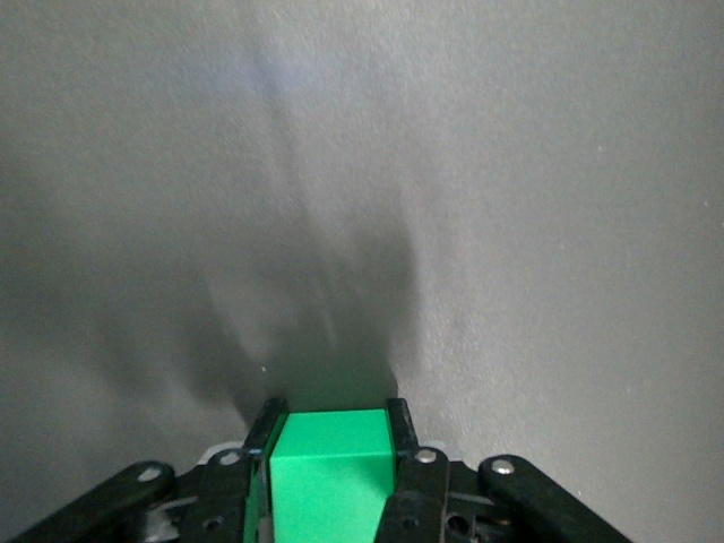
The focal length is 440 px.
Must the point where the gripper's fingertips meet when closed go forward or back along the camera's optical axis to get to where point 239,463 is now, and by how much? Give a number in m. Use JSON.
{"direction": "back", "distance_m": 0.049}

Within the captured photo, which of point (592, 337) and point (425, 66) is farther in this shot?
point (592, 337)

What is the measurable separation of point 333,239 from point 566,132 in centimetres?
8.3

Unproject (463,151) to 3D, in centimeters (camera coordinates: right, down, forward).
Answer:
(3.1, -4.0, 14.1)

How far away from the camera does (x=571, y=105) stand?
14.0 cm

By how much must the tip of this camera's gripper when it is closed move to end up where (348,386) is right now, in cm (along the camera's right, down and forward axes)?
(0.4, -2.3, -0.7)

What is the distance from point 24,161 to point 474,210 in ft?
0.46

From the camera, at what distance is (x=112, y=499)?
9.9 cm

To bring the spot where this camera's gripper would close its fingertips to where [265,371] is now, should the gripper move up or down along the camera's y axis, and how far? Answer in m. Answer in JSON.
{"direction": "up", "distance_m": 0.029}

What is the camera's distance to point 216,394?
15.4 centimetres

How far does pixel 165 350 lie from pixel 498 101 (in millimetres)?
137

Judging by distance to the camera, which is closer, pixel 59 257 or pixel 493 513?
pixel 493 513

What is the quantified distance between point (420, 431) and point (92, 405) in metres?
0.12

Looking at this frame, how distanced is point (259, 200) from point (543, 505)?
0.370 ft

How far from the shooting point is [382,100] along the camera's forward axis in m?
0.14

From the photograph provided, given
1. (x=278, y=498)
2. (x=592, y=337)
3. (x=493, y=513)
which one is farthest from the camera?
(x=592, y=337)

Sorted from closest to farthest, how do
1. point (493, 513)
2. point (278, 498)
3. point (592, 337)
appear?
1. point (493, 513)
2. point (278, 498)
3. point (592, 337)

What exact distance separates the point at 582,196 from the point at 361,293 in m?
0.08

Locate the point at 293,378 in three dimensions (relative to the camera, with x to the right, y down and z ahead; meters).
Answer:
(-0.025, 0.036, 0.155)

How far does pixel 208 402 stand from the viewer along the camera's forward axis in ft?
0.51

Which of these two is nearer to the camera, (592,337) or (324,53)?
(324,53)

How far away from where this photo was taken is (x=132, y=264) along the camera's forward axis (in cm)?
14.1

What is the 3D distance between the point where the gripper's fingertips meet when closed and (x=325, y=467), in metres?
0.04

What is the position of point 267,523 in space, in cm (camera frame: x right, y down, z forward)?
(-3.0, 7.7, 13.5)

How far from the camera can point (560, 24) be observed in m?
0.13

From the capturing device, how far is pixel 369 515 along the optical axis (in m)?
0.13

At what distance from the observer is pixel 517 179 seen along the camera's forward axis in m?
0.14
